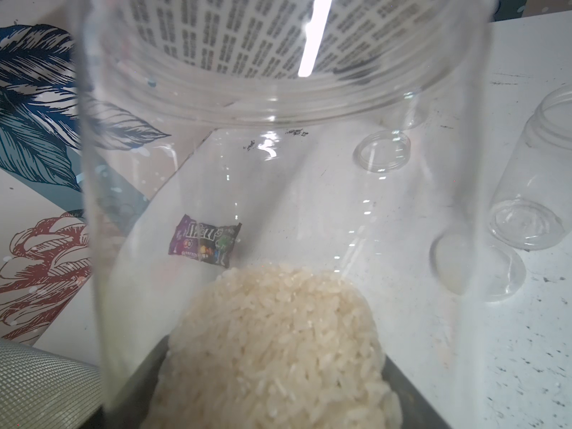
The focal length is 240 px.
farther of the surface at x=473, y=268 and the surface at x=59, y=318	The surface at x=59, y=318.
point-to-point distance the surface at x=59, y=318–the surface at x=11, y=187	8.3 inches.
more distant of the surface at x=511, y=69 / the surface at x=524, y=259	The surface at x=511, y=69.
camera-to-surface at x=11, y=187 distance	13.0 inches.
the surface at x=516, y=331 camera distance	8.3 inches.
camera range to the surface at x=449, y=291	9.3 inches.
